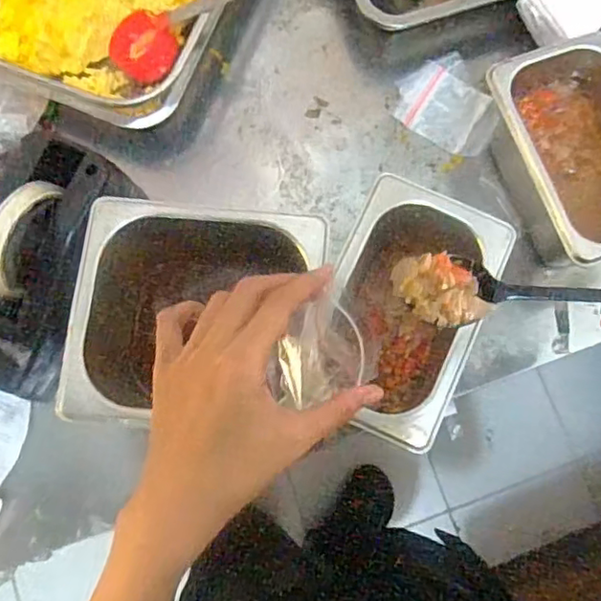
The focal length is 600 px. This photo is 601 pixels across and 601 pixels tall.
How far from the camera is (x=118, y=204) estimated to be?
0.451 meters

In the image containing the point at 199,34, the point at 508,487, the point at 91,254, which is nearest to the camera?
the point at 91,254

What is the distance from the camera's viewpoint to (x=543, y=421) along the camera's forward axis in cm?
129.7

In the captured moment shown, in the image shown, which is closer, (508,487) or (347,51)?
(347,51)

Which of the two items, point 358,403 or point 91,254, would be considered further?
point 91,254

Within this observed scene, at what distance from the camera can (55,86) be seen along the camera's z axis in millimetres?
532

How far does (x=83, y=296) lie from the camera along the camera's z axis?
440 millimetres

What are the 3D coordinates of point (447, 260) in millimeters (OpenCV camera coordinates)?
(80, -22, 323)

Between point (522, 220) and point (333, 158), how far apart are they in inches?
7.07

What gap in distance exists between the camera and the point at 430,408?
1.347ft

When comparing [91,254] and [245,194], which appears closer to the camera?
[91,254]

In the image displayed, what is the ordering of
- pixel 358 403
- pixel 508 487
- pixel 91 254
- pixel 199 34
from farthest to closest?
1. pixel 508 487
2. pixel 199 34
3. pixel 91 254
4. pixel 358 403

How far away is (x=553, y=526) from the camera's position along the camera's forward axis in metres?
1.278

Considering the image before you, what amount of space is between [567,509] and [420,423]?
1.065 meters

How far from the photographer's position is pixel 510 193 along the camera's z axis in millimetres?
534

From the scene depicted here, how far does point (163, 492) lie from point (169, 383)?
0.055 metres

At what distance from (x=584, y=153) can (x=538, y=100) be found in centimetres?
6.0

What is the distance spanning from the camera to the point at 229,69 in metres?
0.601

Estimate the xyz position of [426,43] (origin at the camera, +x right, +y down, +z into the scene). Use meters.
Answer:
(0.123, -0.249, 0.578)

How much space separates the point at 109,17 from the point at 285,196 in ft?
0.750

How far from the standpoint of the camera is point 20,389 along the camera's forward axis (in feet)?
1.578

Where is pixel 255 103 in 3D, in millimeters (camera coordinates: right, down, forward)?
(-40, -187, 577)

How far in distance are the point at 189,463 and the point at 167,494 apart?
19mm
